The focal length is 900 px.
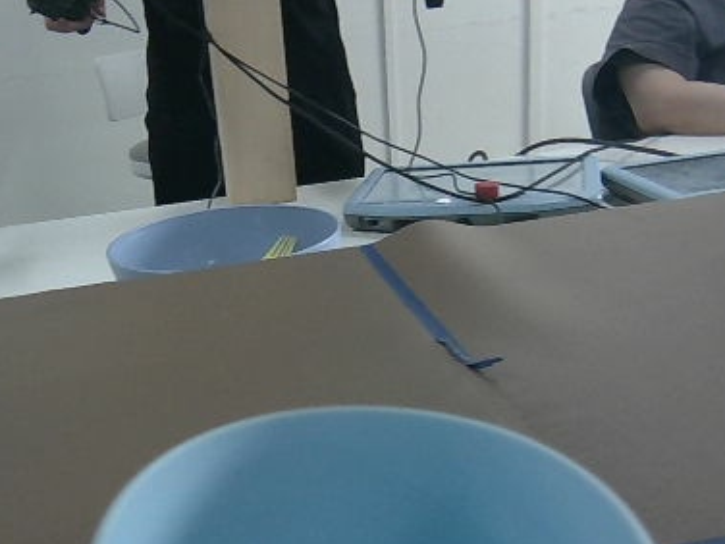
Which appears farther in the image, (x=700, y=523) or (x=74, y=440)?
(x=74, y=440)

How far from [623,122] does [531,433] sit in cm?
127.4

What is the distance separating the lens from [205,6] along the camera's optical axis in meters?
1.156

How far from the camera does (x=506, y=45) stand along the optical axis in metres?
2.602

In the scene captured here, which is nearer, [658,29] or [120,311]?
[120,311]

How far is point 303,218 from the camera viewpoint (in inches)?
31.84

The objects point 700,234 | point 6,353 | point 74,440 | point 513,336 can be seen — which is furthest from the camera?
point 700,234

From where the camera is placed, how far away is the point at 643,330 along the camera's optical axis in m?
0.479

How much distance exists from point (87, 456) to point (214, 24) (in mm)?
869

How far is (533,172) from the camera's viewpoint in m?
1.150

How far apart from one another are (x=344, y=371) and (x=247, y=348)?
67 millimetres

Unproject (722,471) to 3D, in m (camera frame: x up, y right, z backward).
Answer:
(-0.076, 0.136, -0.348)

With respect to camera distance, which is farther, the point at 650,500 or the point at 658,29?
the point at 658,29

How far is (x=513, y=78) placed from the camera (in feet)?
8.652

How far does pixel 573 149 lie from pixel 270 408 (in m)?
1.014

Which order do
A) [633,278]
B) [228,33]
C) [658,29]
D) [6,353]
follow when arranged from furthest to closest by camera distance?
[658,29]
[228,33]
[633,278]
[6,353]

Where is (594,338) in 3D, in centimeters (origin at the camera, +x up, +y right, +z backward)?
(-3.5, 12.0, -47.6)

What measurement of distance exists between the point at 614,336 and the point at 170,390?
23.1 cm

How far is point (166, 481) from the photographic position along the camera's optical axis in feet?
0.544

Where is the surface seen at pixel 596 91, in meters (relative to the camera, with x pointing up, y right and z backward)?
(0.308, 0.400, -1.601)

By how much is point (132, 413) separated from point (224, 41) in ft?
2.706

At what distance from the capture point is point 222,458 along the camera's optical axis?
0.175 m

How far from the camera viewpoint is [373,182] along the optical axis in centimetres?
116.6
